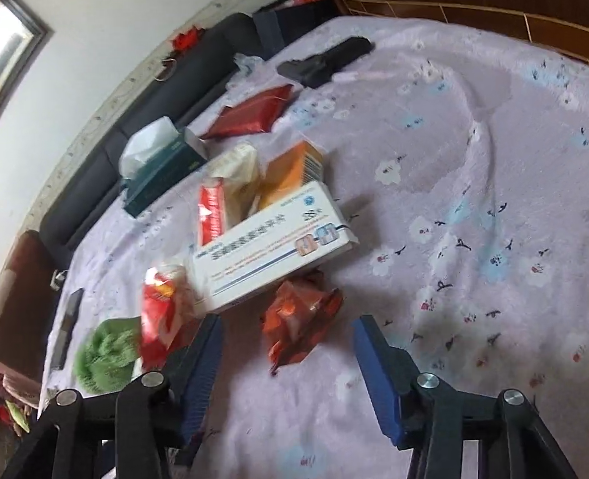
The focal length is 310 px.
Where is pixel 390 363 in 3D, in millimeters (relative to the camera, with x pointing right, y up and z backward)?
(30, -38, -86)

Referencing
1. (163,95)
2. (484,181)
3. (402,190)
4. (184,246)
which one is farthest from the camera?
(163,95)

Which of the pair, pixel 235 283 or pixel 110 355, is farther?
pixel 110 355

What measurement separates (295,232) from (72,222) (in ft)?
6.077

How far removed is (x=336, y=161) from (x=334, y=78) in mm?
174

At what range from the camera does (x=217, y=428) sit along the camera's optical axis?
0.573ft

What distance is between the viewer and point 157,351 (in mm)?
175

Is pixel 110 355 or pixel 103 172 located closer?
pixel 110 355

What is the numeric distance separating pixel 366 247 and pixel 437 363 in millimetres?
89

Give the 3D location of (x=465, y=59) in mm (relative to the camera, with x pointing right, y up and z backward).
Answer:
(177, 185, -238)

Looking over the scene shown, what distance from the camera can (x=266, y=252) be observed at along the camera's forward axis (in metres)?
0.192

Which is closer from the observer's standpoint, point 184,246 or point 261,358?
point 261,358

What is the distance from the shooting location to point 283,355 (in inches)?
5.48

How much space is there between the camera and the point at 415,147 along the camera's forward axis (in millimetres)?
218

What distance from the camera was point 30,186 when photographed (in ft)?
4.705

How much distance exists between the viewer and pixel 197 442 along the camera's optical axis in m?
0.174

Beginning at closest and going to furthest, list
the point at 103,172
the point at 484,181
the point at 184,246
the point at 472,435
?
the point at 472,435, the point at 484,181, the point at 184,246, the point at 103,172

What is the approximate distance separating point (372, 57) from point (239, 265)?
32.5 centimetres

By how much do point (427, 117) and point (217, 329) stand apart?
23.1cm

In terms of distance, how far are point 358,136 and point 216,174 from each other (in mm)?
132

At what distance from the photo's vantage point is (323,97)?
34.7cm

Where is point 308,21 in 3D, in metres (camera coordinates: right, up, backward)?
(0.059, 0.841, -0.960)

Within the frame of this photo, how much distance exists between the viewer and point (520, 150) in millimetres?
160
